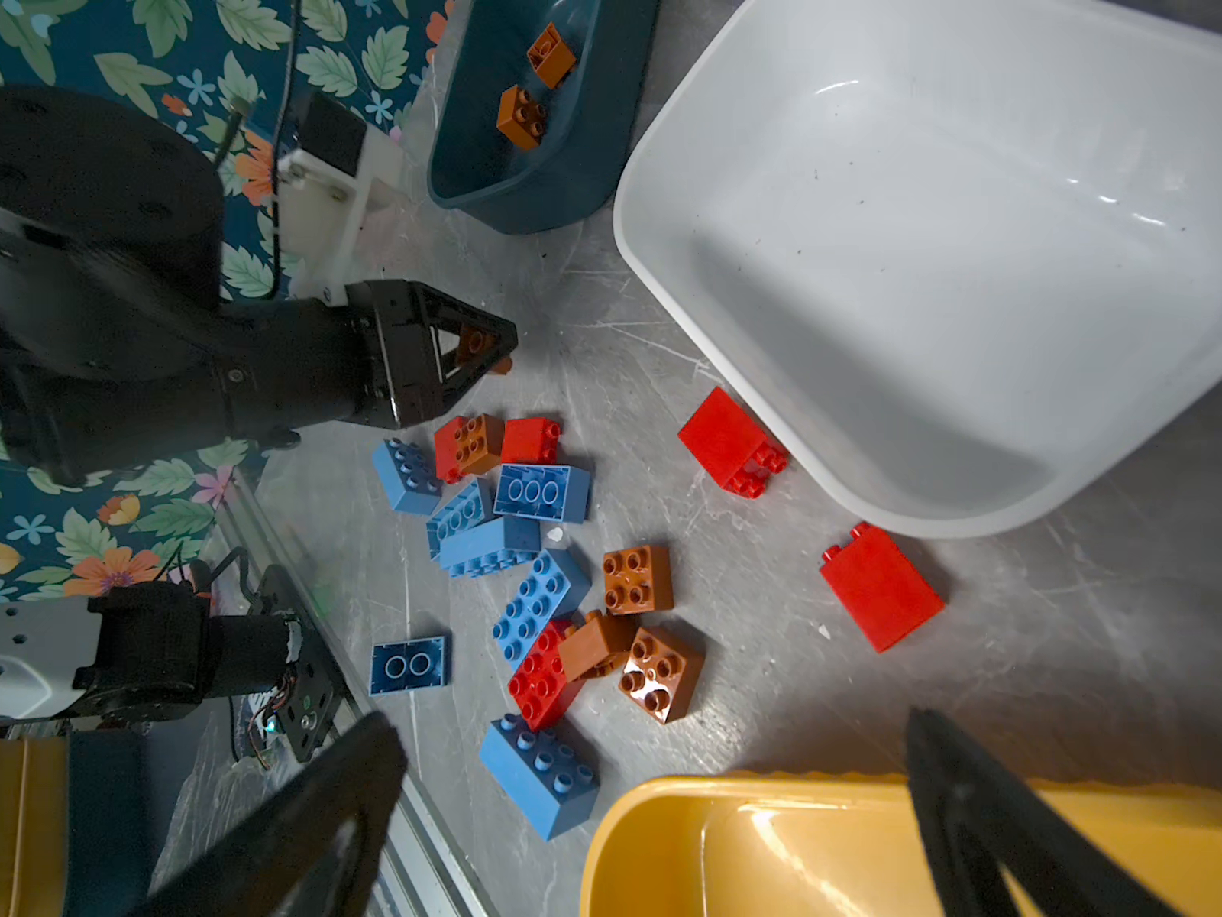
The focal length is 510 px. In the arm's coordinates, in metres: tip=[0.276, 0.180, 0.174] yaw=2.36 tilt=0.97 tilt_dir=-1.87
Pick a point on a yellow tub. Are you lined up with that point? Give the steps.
Yellow tub: pixel (703, 845)
Spot straight below the gripper: (856, 679)
Error right in the image: about -0.076 m
Error up in the image: about -0.067 m
Image right, in the arm's axes = (cos(yaw), sin(yaw)) = (cos(2.36), sin(2.36)) = (-0.710, 0.704)
Image up, in the arm's axes = (-sin(yaw), cos(yaw)) = (-0.704, -0.710)
Move = error right * image right + error up * image up = -0.076 * (-0.710, 0.704) + (-0.067) * (-0.704, -0.710) = (0.101, -0.006) m
New position = tip + move = (0.276, 0.180) + (0.101, -0.006) = (0.377, 0.174) m
Distance to move = sqrt(0.101^2 + (-0.006)^2) = 0.101 m
Lined up (within 0.02 m)? 0.101 >= 0.02, so no
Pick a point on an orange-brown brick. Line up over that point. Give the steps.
Orange-brown brick: pixel (638, 568)
Spot straight below the gripper: (856, 679)
Error right in the image: about -0.097 m
Error up in the image: about 0.049 m
Image right, in the arm's axes = (cos(yaw), sin(yaw)) = (cos(2.36), sin(2.36)) = (-0.710, 0.704)
Image up, in the arm's axes = (-sin(yaw), cos(yaw)) = (-0.704, -0.710)
Move = error right * image right + error up * image up = -0.097 * (-0.710, 0.704) + 0.049 * (-0.704, -0.710) = (0.034, -0.103) m
New position = tip + move = (0.276, 0.180) + (0.034, -0.103) = (0.310, 0.077) m
Distance to move = sqrt(0.034^2 + (-0.103)^2) = 0.108 m
Lined up before moving (within 0.02 m)? 0.108 >= 0.02, so no
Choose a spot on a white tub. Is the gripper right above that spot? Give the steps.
White tub: pixel (974, 221)
Spot straight below the gripper: (856, 679)
Error right in the image: about 0.079 m
Error up in the image: about 0.181 m
Image right, in the arm's axes = (cos(yaw), sin(yaw)) = (cos(2.36), sin(2.36)) = (-0.710, 0.704)
Image up, in the arm's axes = (-sin(yaw), cos(yaw)) = (-0.704, -0.710)
Move = error right * image right + error up * image up = 0.079 * (-0.710, 0.704) + 0.181 * (-0.704, -0.710) = (-0.184, -0.073) m
New position = tip + move = (0.276, 0.180) + (-0.184, -0.073) = (0.092, 0.107) m
Distance to move = sqrt((-0.184)^2 + (-0.073)^2) = 0.198 m
Lined up (within 0.02 m)? 0.198 >= 0.02, so no
